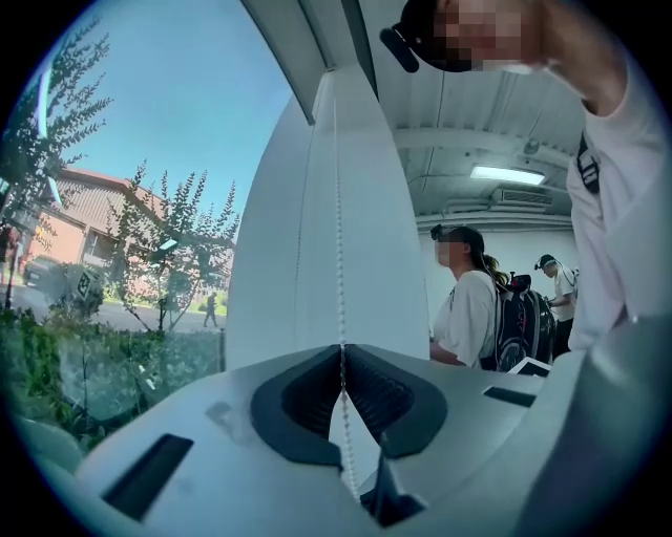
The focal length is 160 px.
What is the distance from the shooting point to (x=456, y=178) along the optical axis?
158.5 cm

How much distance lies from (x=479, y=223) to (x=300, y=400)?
300.7cm

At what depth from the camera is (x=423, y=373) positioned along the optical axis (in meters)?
0.060

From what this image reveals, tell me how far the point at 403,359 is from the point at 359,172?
0.306 metres

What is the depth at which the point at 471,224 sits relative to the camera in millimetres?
1974

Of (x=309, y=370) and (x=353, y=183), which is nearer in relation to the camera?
(x=309, y=370)

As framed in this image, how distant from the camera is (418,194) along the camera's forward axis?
198.4 centimetres

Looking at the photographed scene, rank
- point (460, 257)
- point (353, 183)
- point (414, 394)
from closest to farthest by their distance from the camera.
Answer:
point (414, 394)
point (353, 183)
point (460, 257)

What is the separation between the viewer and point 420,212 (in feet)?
7.810

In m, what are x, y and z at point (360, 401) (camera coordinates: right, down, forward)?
(0.014, 0.082, 0.081)

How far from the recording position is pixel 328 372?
0.278 ft

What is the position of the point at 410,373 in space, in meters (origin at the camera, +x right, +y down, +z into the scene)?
(0.034, 0.049, 0.062)

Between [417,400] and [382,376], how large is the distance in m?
0.022

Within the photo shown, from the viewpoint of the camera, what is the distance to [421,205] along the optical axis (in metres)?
2.188

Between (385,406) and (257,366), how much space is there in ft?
0.227

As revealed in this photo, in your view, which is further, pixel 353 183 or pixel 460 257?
pixel 460 257

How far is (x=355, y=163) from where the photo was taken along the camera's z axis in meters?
0.283

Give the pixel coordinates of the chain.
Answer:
(339, 261)
